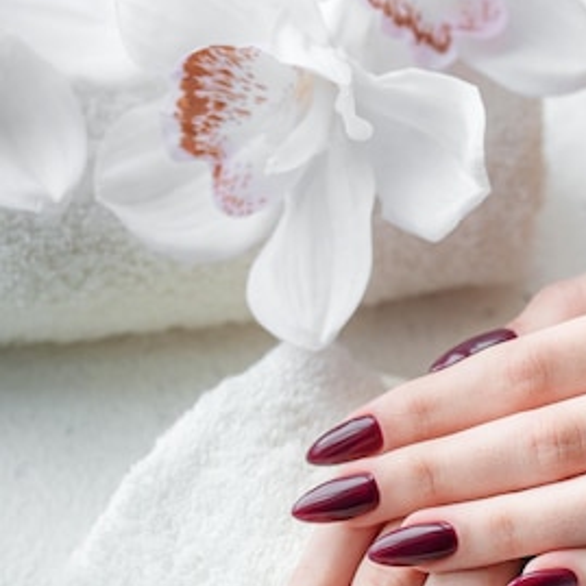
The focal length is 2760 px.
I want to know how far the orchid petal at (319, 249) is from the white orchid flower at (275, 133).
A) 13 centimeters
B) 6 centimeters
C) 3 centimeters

C

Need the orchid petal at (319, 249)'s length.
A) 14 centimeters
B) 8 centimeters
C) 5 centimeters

C

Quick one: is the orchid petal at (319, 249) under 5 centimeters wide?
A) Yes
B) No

A

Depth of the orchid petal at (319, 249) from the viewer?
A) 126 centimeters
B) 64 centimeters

B

